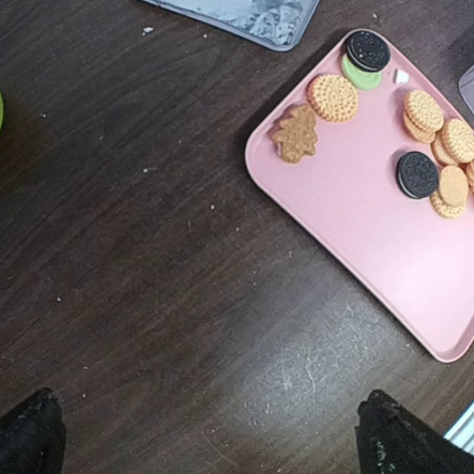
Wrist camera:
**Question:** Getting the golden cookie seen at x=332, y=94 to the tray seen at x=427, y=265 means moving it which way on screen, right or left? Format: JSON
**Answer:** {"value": "right"}

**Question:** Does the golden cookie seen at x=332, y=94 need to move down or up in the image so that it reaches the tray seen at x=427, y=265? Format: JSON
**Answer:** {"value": "down"}

